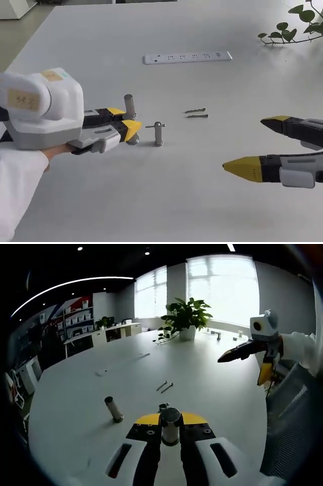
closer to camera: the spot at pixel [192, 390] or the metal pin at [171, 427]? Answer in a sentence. From the camera's viewpoint, the closer of the spot at pixel [192, 390] and the metal pin at [171, 427] is the metal pin at [171, 427].
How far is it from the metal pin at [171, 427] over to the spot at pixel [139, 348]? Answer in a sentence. The direct distance between the metal pin at [171, 427] and the spot at pixel [139, 348] works out to 25.0 in.
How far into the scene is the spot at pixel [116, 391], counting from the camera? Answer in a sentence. The scene depth at the spot at pixel [116, 391] is 11.6 in.
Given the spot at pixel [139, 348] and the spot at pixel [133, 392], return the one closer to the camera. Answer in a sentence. Weighing the spot at pixel [139, 348] against the spot at pixel [133, 392] for camera distance, the nearer is the spot at pixel [133, 392].
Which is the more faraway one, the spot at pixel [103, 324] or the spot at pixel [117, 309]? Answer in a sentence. Checking the spot at pixel [103, 324] against the spot at pixel [117, 309], the farther from the camera turns out to be the spot at pixel [117, 309].
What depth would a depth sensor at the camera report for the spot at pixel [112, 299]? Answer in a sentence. Measured from the camera, the spot at pixel [112, 299] is 157.4 in away.
